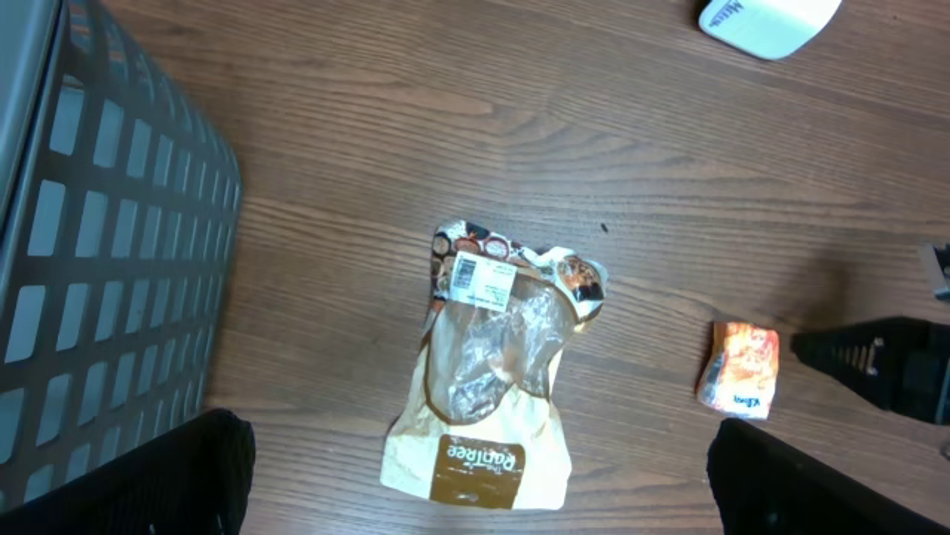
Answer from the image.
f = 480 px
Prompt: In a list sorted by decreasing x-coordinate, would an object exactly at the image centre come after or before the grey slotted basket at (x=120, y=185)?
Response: before

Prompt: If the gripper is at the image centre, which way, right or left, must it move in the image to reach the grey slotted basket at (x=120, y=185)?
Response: left

